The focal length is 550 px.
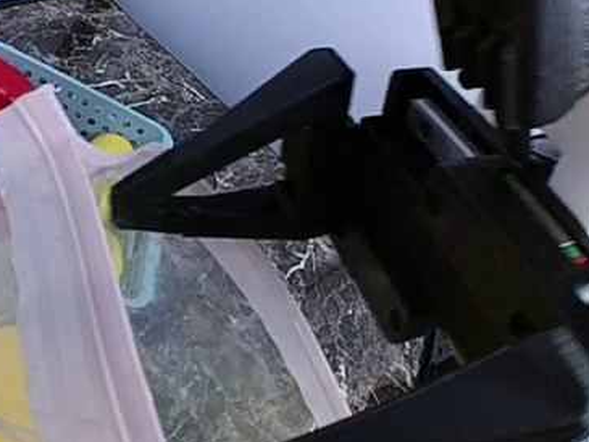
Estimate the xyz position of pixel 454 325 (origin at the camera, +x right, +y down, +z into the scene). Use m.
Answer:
(0.045, 0.028, 0.148)

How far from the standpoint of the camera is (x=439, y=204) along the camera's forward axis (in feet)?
0.440

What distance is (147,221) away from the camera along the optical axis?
0.158m

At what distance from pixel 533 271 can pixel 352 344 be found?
549mm

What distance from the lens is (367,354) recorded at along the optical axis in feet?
2.131

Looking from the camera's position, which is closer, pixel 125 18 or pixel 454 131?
pixel 454 131

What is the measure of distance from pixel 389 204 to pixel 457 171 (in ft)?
0.123

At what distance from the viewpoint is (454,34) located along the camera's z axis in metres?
0.105

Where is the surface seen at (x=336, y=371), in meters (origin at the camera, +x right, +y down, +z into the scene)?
(0.048, 0.164, 0.590)

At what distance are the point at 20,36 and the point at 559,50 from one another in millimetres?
637

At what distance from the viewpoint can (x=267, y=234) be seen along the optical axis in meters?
0.182

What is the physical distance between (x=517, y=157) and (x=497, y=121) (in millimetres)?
36

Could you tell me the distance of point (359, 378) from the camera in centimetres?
61.2

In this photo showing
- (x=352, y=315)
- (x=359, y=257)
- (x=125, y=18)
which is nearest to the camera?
(x=359, y=257)

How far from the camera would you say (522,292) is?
4.39 inches

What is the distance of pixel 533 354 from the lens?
0.319 feet

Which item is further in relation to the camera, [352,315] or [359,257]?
[352,315]

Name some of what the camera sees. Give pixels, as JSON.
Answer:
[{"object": "zipper", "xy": [83, 350]}]
